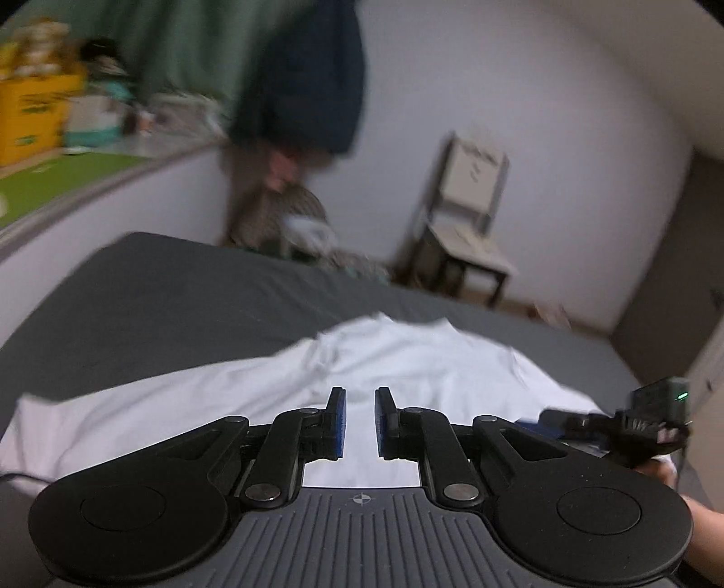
Query: Check which of the pale chair at (470, 213) and the dark garment at (311, 82) is farther from the camera.
Result: pale chair
Query: I'd like the distance from the camera to the grey bed at (158, 294). Give it in meters. Leave out the unit.
Result: 0.46
Query: i need the depth for the white shirt at (407, 362)
Give it in meters. Leave out the unit.
Result: 0.52
Query: So how far away from us is point (536, 114) in this picture in meters? Leave out the unit.
Result: 1.49
